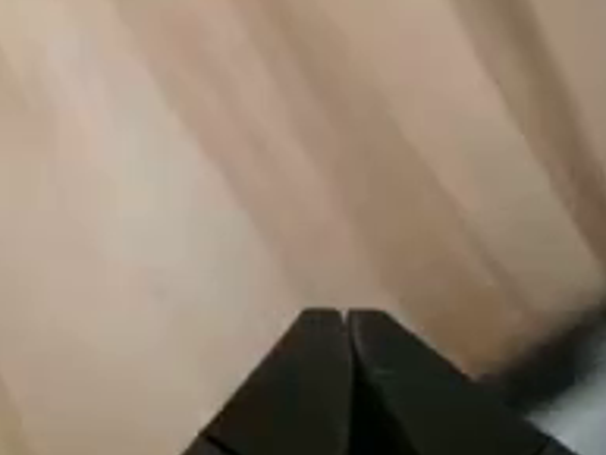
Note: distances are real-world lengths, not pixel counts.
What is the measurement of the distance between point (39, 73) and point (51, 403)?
6.6cm

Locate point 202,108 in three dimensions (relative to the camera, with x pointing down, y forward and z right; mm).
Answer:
(-25, 213, -21)

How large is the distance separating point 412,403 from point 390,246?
135 millimetres

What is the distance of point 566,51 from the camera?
0.773 feet

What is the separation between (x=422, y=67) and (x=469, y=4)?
2.0cm

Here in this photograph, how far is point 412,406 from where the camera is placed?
0.271 feet

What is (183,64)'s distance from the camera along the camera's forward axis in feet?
0.700

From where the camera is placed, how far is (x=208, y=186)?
0.210 metres

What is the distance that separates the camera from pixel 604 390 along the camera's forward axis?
186mm

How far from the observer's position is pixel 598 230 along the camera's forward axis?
0.752ft

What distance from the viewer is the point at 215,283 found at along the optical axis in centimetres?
20.7

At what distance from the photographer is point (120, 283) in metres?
0.202

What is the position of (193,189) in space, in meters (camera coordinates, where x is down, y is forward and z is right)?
(-0.008, 0.209, -0.023)

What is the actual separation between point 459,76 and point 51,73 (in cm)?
8.9

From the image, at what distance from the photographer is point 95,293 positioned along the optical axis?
20.1 cm

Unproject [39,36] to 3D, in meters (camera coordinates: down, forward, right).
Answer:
(-0.040, 0.207, -0.055)
